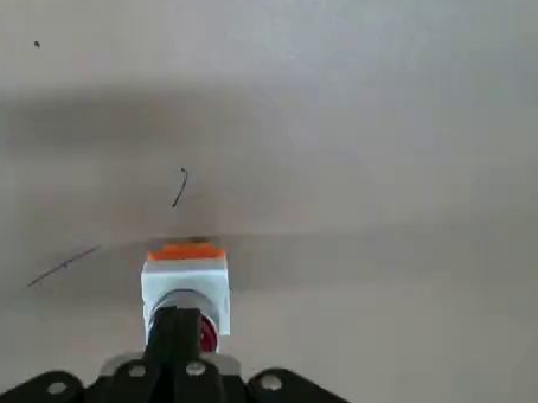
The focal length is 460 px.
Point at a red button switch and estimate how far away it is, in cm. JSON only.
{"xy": [184, 289], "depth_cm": 19.3}
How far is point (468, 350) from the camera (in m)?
0.25
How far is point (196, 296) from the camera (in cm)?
18.8
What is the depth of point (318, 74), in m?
0.22
